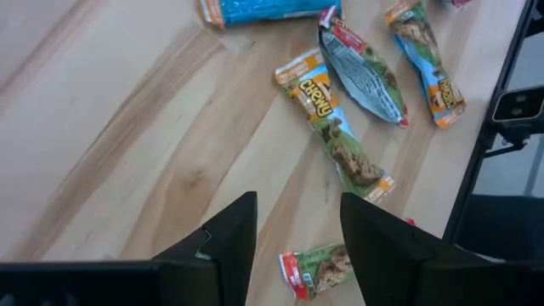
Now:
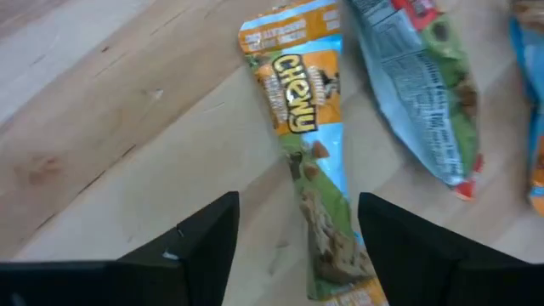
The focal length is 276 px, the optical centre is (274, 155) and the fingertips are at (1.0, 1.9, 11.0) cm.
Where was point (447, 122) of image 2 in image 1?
[385, 92]
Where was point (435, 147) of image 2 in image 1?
[384, 106]
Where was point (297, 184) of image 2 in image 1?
[329, 143]
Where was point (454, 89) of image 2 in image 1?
[383, 75]
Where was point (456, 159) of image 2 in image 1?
[395, 108]
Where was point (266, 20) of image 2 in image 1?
[288, 66]
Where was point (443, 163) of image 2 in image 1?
[390, 113]
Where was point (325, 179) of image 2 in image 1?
[345, 133]
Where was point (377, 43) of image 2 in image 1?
[340, 64]
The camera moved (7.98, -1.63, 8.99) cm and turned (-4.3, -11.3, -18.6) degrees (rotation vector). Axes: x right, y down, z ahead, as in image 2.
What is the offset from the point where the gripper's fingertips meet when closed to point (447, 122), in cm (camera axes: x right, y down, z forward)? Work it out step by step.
Match in image 1: (385, 92)
Lens distortion: small
Corrected for the turn = (385, 92) rotated by (4.3, 11.3, 18.6) degrees = (477, 115)
Parallax in x = 477 − 447 = 30 px
Pixels from centre = 477 − 274 = 203 px
Depth = (focal length × move right − pixels from centre × move ahead) / parallax = (276 × 7.98 − 203 × 8.99) / 30 = (2202.48 − 1824.97) / 30 = 377.51 / 30 = 12.6 cm
Right of the camera = (x − centre x) × depth / focal length = (447 − 274) × 12.6 / 276 = 7.9 cm
Down from the camera = (y − centre y) × depth / focal length = (122 − 155) × 12.6 / 276 = -1.5 cm
Offset = (right, down, depth) − fingertips = (7.9, -1.5, 12.6) − (1.0, 1.9, 11.0) = (6.9, -3.4, 1.6) cm
Between the fingers? no
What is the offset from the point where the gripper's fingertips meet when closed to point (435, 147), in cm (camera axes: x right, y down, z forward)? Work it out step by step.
Match in image 1: (384, 106)
Lens distortion: small
Corrected for the turn = (384, 106) rotated by (4.3, 11.3, 18.6) degrees = (470, 130)
Parallax in x = 470 − 435 = 35 px
Pixels from centre = 470 − 274 = 196 px
Depth = (focal length × move right − pixels from centre × move ahead) / parallax = (276 × 7.98 − 196 × 8.99) / 35 = (2202.48 − 1762.04) / 35 = 440.44 / 35 = 12.6 cm
Right of the camera = (x − centre x) × depth / focal length = (435 − 274) × 12.6 / 276 = 7.3 cm
Down from the camera = (y − centre y) × depth / focal length = (147 − 155) × 12.6 / 276 = -0.4 cm
Offset = (right, down, depth) − fingertips = (7.3, -0.4, 12.6) − (1.0, 1.9, 11.0) = (6.3, -2.3, 1.6) cm
Between the fingers? no
